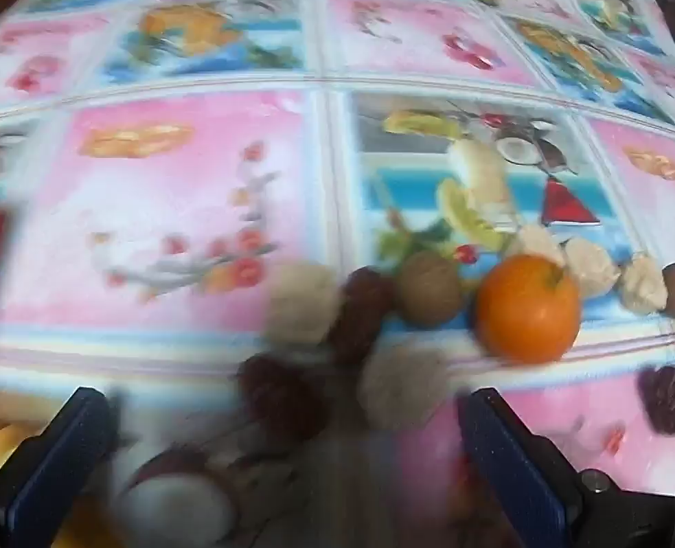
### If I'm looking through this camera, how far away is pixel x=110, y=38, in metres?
0.230

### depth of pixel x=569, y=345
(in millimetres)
112

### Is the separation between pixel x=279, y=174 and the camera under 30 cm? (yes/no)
Yes

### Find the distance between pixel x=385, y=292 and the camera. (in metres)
0.122

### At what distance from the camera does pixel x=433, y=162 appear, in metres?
0.173

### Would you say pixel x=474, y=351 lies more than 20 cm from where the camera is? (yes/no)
No

